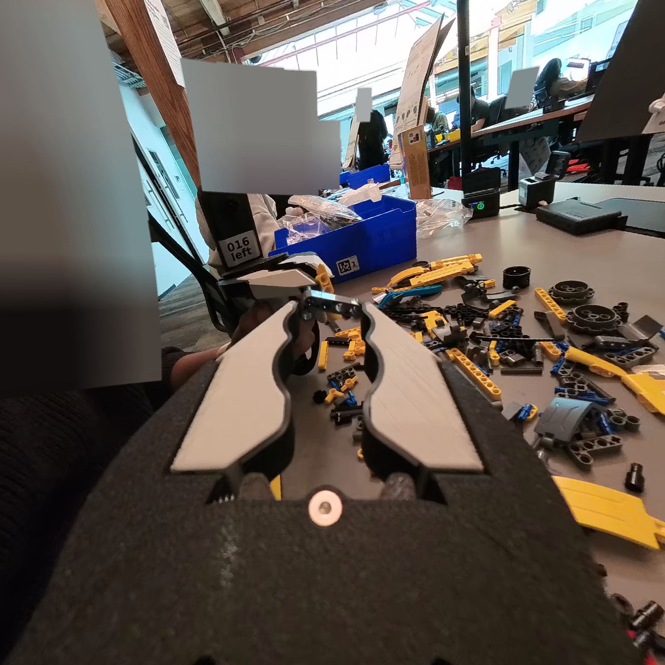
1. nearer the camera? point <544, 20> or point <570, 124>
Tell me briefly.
Going with point <570, 124>.
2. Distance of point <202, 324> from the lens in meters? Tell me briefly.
It's roughly 2.71 m from the lens.
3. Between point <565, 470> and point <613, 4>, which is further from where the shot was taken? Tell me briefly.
Point <613, 4>, by depth.
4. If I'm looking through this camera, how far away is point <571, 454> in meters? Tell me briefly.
Around 0.18 m.
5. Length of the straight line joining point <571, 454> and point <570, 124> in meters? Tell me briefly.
Around 2.58 m.
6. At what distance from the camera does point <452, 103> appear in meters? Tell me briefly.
Close to 4.99 m.
